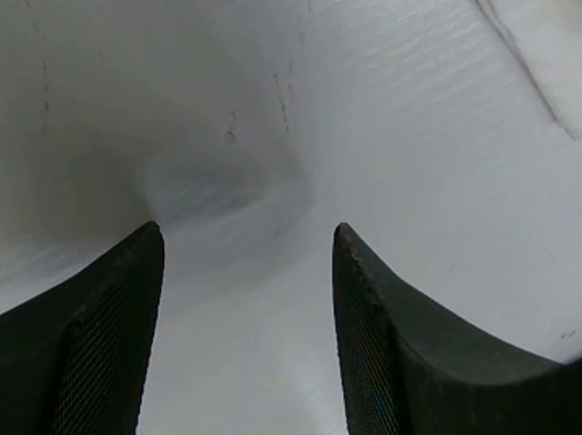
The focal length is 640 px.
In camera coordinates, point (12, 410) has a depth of 6.3 cm.
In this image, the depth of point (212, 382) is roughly 19.9 cm.
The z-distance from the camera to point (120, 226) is 14.7 cm.
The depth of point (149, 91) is 12.8 cm.
